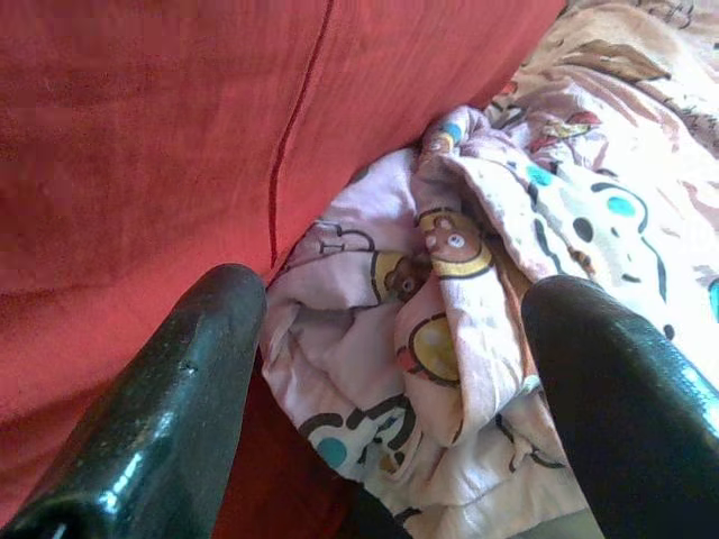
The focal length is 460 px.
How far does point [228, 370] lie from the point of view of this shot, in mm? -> 76mm
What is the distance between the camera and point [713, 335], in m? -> 0.403m
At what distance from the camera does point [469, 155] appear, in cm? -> 51.9cm
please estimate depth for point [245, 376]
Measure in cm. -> 8.9cm
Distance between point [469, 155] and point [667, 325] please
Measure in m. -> 0.263m
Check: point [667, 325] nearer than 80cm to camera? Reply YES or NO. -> YES
